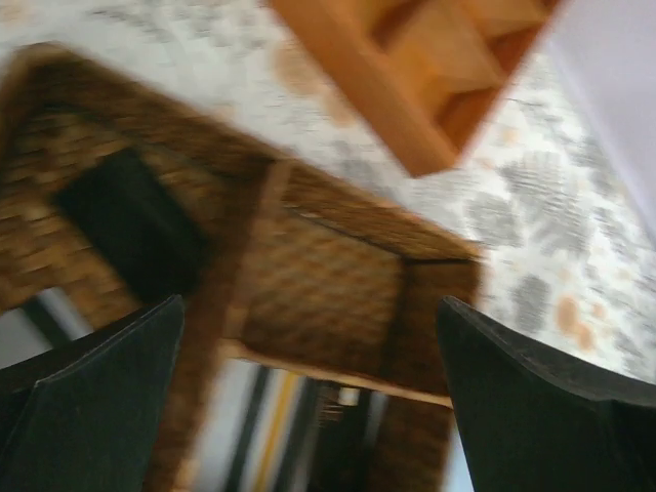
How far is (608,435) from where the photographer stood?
2.50 inches

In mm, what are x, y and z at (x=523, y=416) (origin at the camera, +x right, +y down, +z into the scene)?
(39, 34, 88)

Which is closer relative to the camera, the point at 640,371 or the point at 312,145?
the point at 312,145

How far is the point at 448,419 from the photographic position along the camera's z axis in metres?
0.260

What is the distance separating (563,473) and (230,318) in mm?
138

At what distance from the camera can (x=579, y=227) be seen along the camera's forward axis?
46.4 cm

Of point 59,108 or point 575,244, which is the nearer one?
point 59,108

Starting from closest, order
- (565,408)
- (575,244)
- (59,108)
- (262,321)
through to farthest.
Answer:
(565,408), (59,108), (262,321), (575,244)

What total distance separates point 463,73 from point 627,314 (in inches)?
14.00

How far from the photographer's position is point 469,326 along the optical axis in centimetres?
11.9

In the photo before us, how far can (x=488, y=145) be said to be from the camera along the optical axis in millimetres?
394

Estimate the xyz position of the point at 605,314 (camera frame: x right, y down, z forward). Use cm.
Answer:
(30.1, 7.4, 48.2)

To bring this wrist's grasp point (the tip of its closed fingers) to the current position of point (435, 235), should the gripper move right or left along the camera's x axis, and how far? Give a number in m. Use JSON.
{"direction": "right", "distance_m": 0.069}

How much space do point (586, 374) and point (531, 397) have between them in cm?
1.1

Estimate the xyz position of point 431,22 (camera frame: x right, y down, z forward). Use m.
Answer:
(0.077, -0.169, 0.333)

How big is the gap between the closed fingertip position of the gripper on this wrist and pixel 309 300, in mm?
145

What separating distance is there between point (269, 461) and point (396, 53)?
0.300 m

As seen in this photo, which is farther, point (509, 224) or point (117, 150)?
point (509, 224)

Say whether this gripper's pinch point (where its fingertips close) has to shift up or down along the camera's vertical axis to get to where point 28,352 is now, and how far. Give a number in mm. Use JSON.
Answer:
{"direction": "down", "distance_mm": 31}

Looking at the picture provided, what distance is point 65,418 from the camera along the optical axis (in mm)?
78

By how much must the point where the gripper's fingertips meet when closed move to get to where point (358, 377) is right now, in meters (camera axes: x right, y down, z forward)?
(0.021, 0.046, 0.073)

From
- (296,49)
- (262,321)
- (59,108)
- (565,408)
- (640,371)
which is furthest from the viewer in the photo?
(640,371)

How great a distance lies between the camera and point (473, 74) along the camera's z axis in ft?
1.137

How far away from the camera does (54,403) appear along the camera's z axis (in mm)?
75

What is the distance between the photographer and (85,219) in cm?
22.0

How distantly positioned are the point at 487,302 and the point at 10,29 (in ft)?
1.235

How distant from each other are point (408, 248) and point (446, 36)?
0.167 m
